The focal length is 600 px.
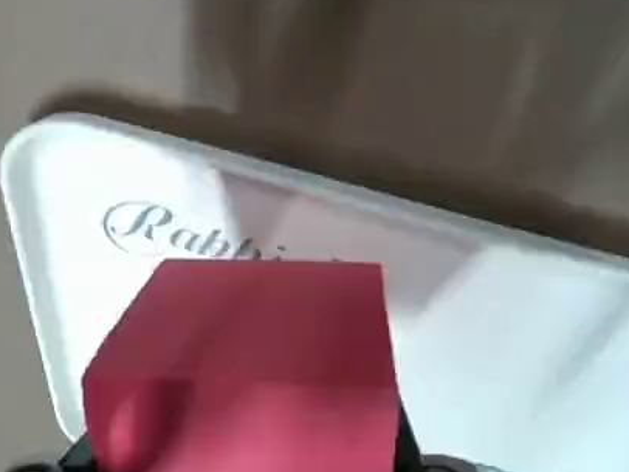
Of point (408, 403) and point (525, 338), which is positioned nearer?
point (525, 338)

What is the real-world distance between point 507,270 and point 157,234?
0.114m

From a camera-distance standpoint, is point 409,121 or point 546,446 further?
point 546,446

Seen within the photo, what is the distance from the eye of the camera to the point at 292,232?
0.623 feet

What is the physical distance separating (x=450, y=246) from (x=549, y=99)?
0.052m

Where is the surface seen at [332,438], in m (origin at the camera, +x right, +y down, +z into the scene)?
(0.003, 0.038, 0.115)

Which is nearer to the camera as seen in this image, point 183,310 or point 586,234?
point 183,310

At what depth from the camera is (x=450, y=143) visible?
160 millimetres

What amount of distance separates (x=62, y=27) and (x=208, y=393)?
110mm

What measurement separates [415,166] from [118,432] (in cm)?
10.1

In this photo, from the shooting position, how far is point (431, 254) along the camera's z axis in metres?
0.184

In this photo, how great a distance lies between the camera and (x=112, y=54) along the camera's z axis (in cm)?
16.2

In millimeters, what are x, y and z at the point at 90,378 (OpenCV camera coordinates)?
(-42, 27, 111)

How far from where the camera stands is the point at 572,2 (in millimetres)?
131

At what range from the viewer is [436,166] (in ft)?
0.543

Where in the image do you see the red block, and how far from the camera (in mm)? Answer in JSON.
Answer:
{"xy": [250, 404], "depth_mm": 113}

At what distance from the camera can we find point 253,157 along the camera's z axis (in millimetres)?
176

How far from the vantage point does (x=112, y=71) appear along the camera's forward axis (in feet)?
0.544
